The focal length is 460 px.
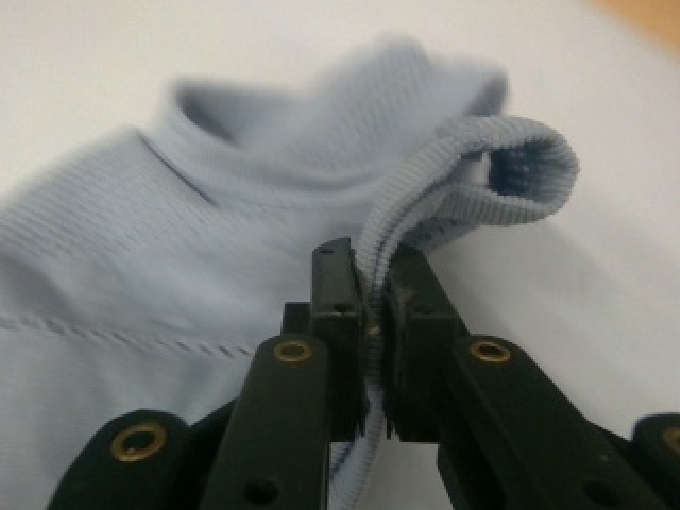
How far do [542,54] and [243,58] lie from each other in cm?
12.8

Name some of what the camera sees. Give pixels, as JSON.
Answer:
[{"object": "shirt", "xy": [81, 319]}, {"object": "fine ribbed hem", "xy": [464, 181]}]

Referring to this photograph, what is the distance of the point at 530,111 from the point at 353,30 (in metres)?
0.08

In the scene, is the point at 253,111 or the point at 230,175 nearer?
the point at 230,175

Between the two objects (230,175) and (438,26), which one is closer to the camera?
(230,175)

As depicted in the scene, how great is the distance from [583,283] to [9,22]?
269 mm

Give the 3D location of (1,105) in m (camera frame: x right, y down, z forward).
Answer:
(-0.143, -0.063, 0.187)

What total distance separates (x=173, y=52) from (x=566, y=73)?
0.550 ft

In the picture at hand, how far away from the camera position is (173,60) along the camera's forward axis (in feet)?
0.65

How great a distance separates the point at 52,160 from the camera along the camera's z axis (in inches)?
6.91

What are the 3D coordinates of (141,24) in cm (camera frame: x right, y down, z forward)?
(-9.1, -10.6, 20.6)

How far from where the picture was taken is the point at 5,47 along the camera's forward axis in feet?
0.66

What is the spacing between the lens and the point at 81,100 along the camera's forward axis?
0.19 meters

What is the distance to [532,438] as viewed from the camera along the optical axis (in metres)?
0.05

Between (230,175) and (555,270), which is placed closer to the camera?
(230,175)

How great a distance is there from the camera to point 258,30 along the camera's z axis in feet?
0.67

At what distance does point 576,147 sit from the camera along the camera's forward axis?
17.9cm

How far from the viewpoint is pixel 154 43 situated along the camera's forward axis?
201mm
